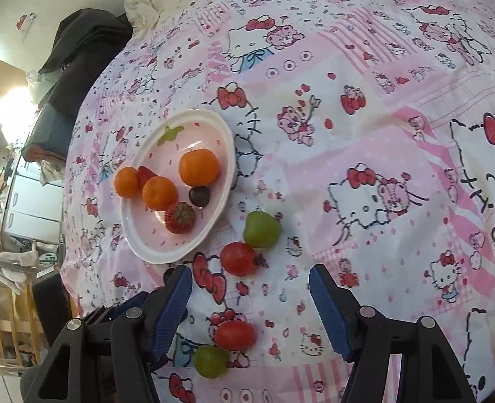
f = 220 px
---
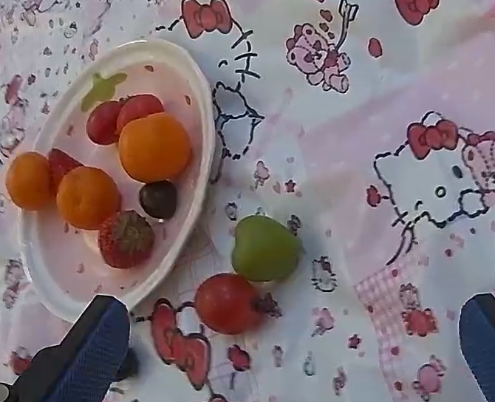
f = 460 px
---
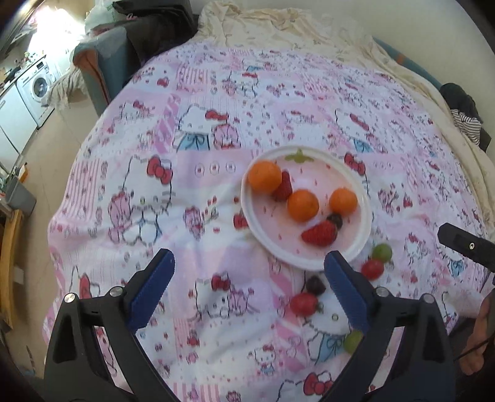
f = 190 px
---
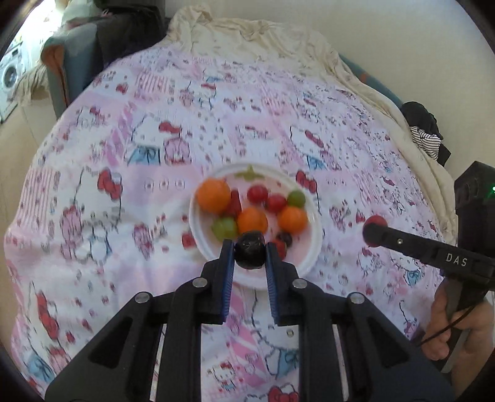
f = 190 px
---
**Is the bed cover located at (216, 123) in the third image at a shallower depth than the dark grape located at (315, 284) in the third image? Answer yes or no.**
no

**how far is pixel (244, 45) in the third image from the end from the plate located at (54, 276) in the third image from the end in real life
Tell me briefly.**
Just about 21.1 cm.

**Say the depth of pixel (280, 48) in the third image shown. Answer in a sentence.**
The camera is 63.7 cm from pixel (280, 48) in the third image shown.

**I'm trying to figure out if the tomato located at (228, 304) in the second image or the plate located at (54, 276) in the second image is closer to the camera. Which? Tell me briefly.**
The tomato, by the look of it.

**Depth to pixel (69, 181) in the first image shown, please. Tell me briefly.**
Around 41.2 cm.

